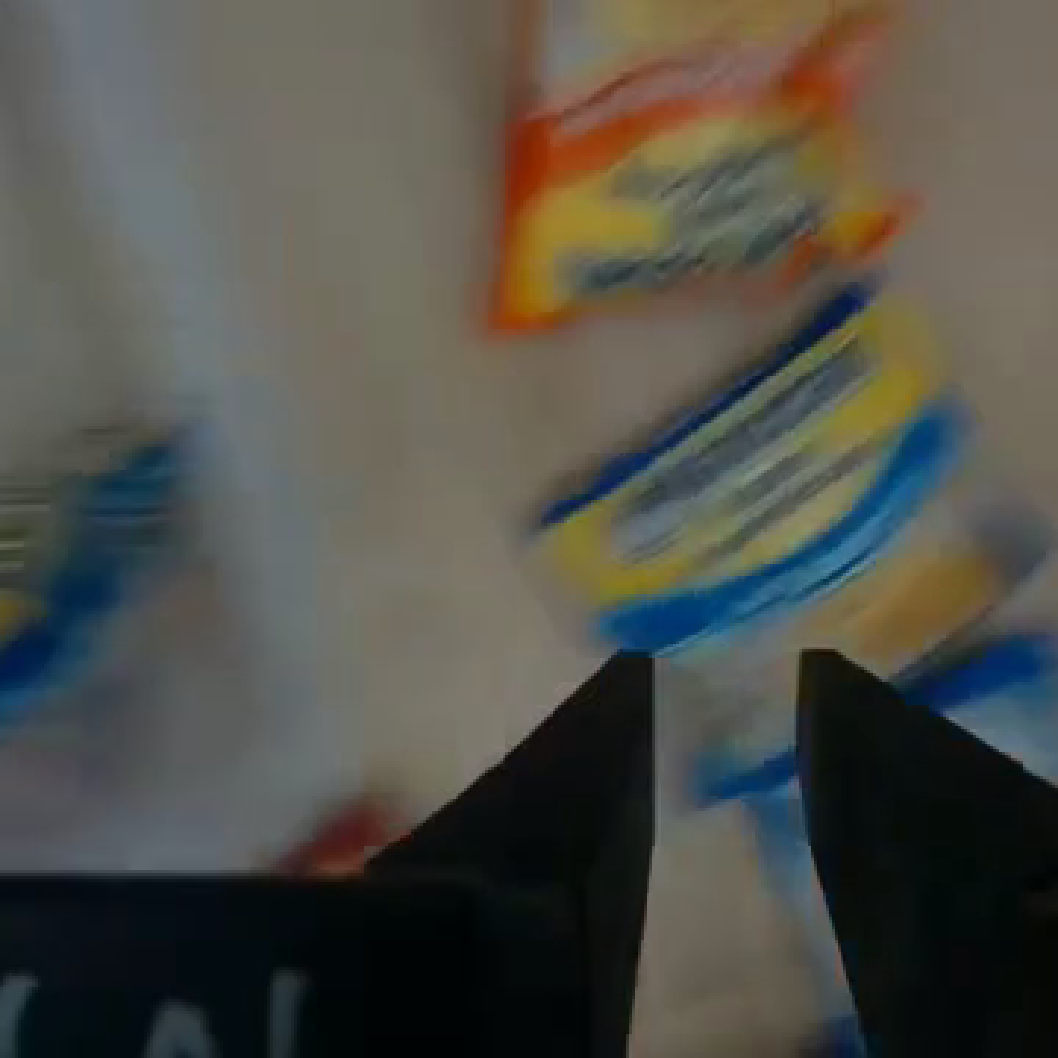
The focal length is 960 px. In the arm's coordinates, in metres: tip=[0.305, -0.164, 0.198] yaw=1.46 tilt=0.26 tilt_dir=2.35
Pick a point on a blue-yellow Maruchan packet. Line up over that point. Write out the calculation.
Blue-yellow Maruchan packet: pixel (780, 530)
Spot straight below the gripper: (582, 510)
Gap right in the picture ≈ 0.066 m
Gap up in the picture ≈ -0.009 m
Picture right, in the arm's axes = (cos(yaw), sin(yaw)) = (cos(1.46), sin(1.46)) = (0.111, 0.994)
Picture up, in the arm's axes = (-sin(yaw), cos(yaw)) = (-0.994, 0.111)
Move = gap right × picture right + gap up × picture up = 0.066 × (0.111, 0.994) + (-0.009) × (-0.994, 0.111) = (0.016, 0.065) m
Target = tip + move = (0.305, -0.164) + (0.016, 0.065) = (0.321, -0.099) m
Length of the move = √(0.016² + 0.065²) = 0.067 m
Lined up before moving (within 0.02 m)? 0.067 ≥ 0.02, so no
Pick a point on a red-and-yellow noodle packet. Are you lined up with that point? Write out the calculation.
Red-and-yellow noodle packet: pixel (689, 180)
Spot straight below the gripper: (582, 510)
Gap right in the picture ≈ 0.026 m
Gap up in the picture ≈ 0.092 m
Picture right, in the arm's axes = (cos(yaw), sin(yaw)) = (cos(1.46), sin(1.46)) = (0.111, 0.994)
Picture up, in the arm's axes = (-sin(yaw), cos(yaw)) = (-0.994, 0.111)
Move = gap right × picture right + gap up × picture up = 0.026 × (0.111, 0.994) + 0.092 × (-0.994, 0.111) = (-0.089, 0.036) m
Target = tip + move = (0.305, -0.164) + (-0.089, 0.036) = (0.216, -0.128) m
Length of the move = √((-0.089)² + 0.036²) = 0.096 m
Lined up (within 0.02 m)? 0.096 ≥ 0.02, so no
